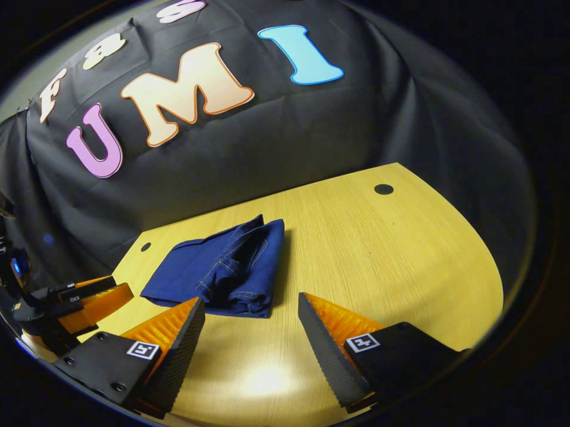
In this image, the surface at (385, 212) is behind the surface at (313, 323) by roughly 33.0 cm.
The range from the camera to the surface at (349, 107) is 47.4 cm.
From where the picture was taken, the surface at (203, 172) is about 56.3 cm away.
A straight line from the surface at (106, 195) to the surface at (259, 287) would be 78.0 cm long.
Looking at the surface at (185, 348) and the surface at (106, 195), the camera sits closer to the surface at (185, 348).
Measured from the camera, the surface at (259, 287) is 27.9 cm away.
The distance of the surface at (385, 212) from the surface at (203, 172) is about 54.9 cm.
